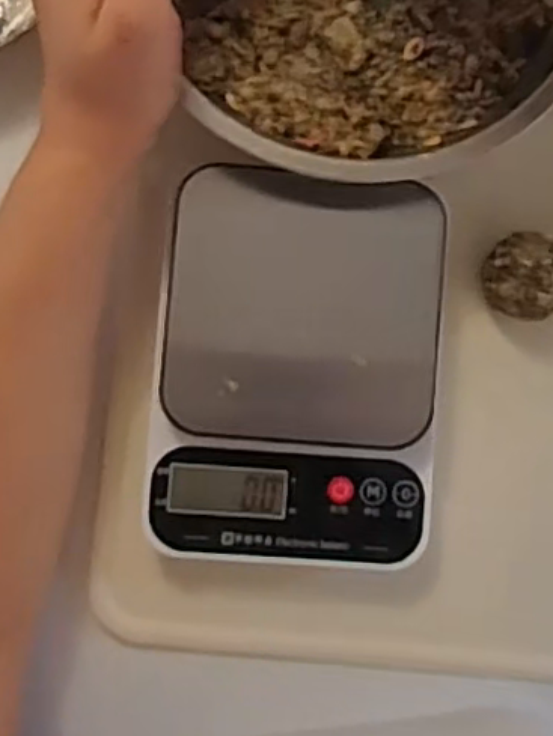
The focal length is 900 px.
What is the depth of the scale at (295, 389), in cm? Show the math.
Edge pixels: (280, 170), (280, 562)
Real span ~ 18.2 cm
Apparent span = 562 - 170 = 392 px
Depth = focal length * real span / apparent span = 900 * 18.2 / 392 = 41.8 cm
